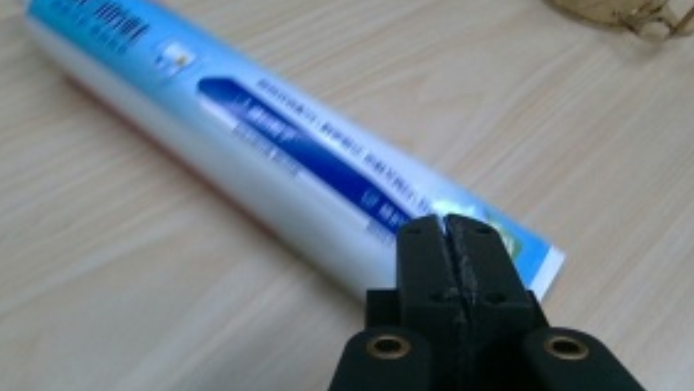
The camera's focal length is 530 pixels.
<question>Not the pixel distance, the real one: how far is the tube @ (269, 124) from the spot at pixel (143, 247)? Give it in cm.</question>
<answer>About 5.3 cm.</answer>
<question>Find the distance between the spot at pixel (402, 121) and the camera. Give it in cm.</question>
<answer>20.5 cm, roughly.</answer>
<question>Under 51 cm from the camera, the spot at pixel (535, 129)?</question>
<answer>yep</answer>
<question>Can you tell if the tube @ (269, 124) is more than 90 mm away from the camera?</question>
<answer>yep</answer>
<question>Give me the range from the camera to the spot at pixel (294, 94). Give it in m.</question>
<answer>I'd estimate 0.170 m.</answer>
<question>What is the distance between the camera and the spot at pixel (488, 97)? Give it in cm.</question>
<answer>Approximately 21.8 cm.</answer>
